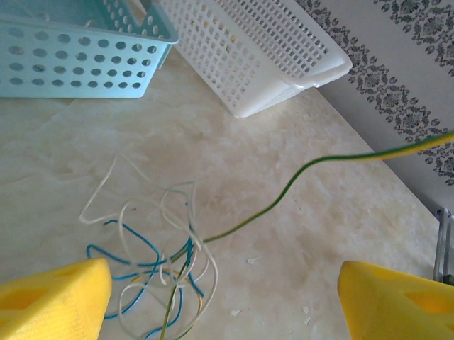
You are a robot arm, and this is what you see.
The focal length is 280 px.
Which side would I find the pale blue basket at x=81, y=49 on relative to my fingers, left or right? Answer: left
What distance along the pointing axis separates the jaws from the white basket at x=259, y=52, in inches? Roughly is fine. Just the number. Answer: 10
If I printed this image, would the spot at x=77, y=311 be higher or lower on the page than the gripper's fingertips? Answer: lower
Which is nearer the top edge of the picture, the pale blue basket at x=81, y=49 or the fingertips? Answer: the pale blue basket at x=81, y=49
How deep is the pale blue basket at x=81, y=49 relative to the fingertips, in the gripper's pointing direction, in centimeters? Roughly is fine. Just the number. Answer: 17
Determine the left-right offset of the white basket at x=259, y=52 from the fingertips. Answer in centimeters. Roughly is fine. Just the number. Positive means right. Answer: 4
